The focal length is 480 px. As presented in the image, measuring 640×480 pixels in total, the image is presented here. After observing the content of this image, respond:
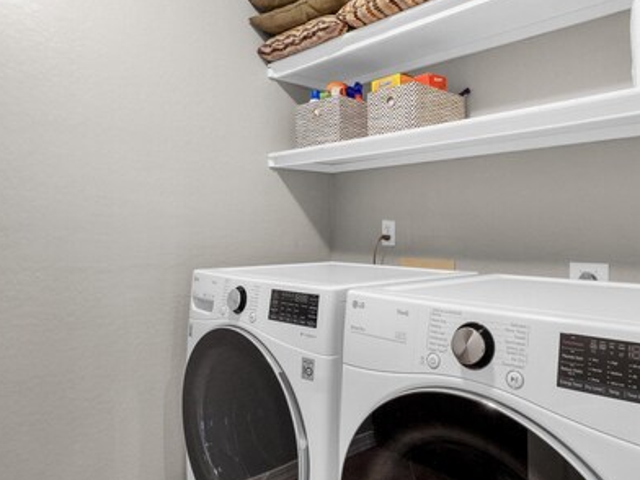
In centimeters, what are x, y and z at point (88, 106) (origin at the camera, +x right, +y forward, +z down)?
(-73, 145, -42)

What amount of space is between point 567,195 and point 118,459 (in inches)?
63.8

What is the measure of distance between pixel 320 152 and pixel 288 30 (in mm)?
499

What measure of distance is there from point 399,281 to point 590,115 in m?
0.58

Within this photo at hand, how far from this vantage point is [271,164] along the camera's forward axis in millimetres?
1919

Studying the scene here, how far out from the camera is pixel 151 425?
5.27 ft

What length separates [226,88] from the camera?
1.78 m

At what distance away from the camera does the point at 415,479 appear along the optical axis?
34.2 inches

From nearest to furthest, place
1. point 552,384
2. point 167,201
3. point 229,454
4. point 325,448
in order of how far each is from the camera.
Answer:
point 552,384
point 325,448
point 229,454
point 167,201

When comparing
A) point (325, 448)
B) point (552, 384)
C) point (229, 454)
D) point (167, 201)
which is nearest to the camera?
point (552, 384)

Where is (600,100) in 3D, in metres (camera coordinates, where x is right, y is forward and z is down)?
(0.62, 1.10, -0.31)

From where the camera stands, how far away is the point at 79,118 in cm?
143

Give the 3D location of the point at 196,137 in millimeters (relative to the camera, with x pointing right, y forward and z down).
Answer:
(-450, 1699, -370)

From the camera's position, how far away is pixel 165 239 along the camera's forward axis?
1.62 meters

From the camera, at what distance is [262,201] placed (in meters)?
1.91

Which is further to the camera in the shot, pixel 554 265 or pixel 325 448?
pixel 554 265

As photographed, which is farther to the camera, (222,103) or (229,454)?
(222,103)

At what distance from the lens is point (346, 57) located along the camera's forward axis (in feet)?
5.77

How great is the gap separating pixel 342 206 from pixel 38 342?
129cm

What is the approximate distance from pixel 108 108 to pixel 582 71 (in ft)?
4.74

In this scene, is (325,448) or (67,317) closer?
(325,448)

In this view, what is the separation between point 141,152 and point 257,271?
561 mm

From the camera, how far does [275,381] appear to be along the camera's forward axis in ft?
3.78
